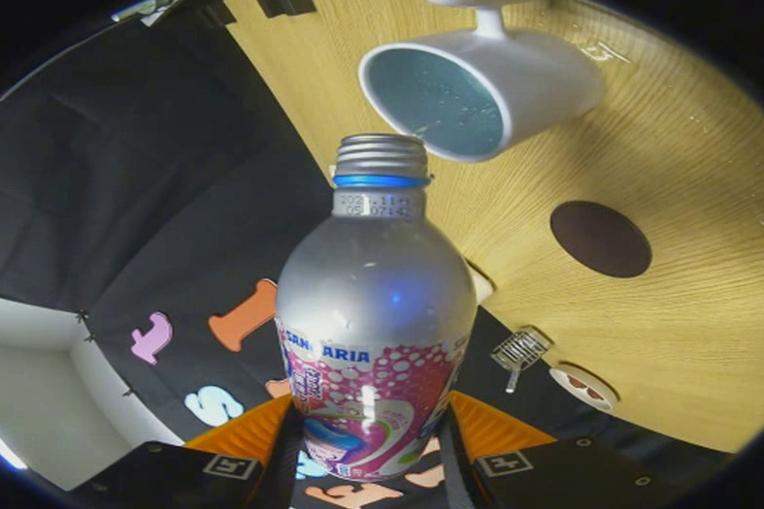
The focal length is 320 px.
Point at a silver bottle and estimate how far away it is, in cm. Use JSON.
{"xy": [374, 283], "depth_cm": 7.9}
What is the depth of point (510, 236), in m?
0.307
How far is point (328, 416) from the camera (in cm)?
9.9
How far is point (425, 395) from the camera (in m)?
0.093
